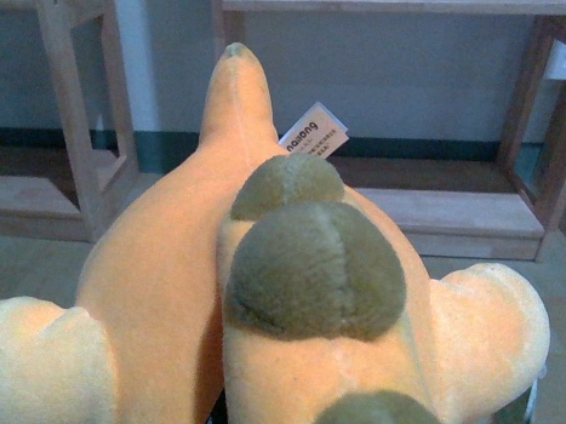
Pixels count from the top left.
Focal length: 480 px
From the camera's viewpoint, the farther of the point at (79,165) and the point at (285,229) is the point at (79,165).
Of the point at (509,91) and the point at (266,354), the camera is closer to the point at (266,354).
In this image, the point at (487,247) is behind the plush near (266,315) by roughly 894 millimeters.
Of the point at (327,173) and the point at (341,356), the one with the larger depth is the point at (327,173).
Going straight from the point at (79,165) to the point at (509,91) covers 967 millimeters.
